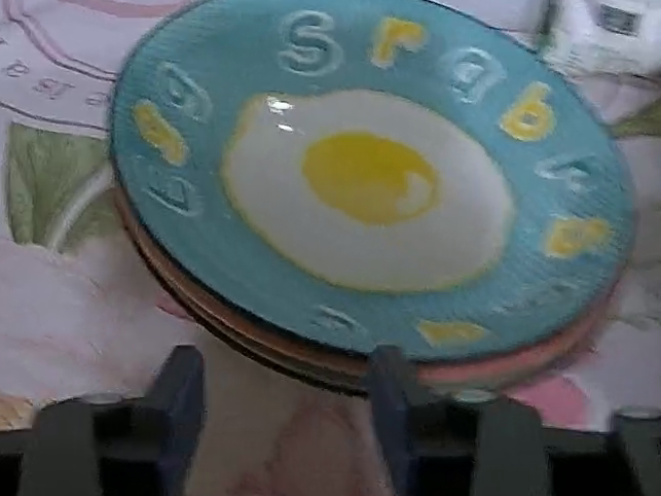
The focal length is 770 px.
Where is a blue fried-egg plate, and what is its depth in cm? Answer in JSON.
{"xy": [370, 169], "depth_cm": 30.1}
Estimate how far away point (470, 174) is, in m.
0.31
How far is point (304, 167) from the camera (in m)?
0.30
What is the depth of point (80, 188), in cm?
30.3
